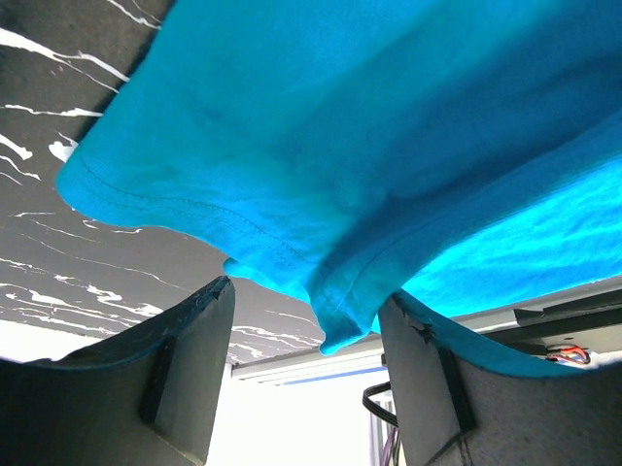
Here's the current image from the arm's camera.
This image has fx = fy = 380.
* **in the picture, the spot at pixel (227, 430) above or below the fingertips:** Below.
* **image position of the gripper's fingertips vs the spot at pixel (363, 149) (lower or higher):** Lower.
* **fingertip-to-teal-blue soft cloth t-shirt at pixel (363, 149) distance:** 6.4 centimetres.
